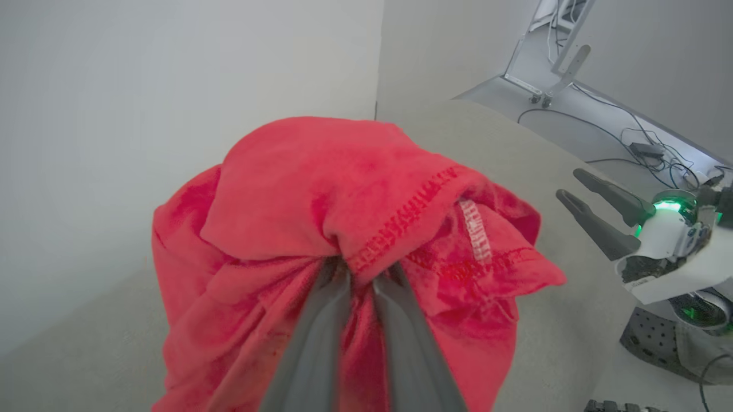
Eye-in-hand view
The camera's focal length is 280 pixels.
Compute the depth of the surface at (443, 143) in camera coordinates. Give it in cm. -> 54.4
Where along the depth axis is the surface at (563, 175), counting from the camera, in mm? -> 507
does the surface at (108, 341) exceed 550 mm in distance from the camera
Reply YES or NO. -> NO
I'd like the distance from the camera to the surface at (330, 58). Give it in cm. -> 56.0
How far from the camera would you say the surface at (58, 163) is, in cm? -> 35.0
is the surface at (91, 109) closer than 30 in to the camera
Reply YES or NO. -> YES
